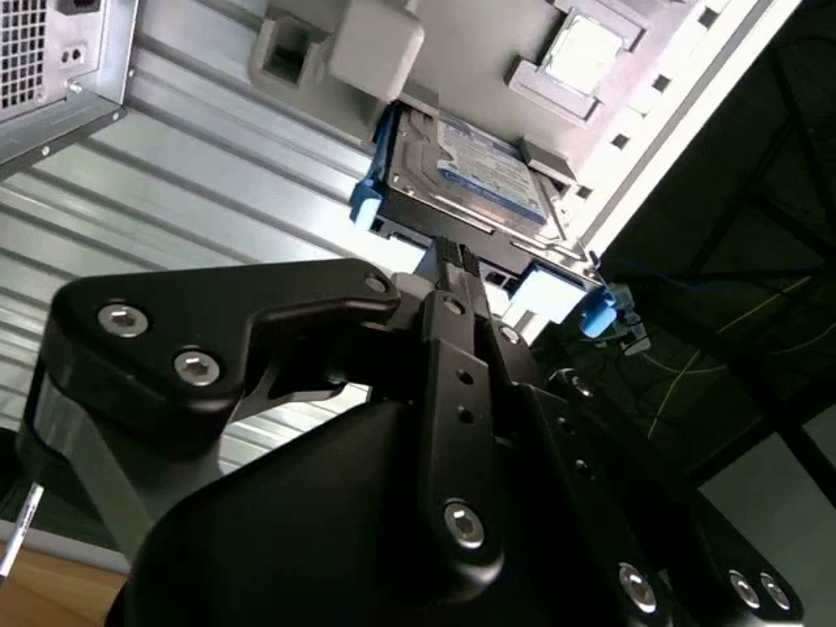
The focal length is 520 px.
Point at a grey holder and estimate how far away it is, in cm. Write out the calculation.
Location: (372, 54)
Opposite edges: (337, 30), (413, 64)
Apparent span = √((413 − 337)² + (64 − 30)²) = 83 px
True span ≈ 2.9 cm
Distance = focal length × true span / apparent span = 520 × 2.9 / 83 = 18.2 cm
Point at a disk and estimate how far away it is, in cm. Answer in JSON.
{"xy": [478, 170], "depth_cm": 25.8}
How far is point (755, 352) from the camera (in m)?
1.464
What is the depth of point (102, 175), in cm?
36.1
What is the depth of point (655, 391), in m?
1.554
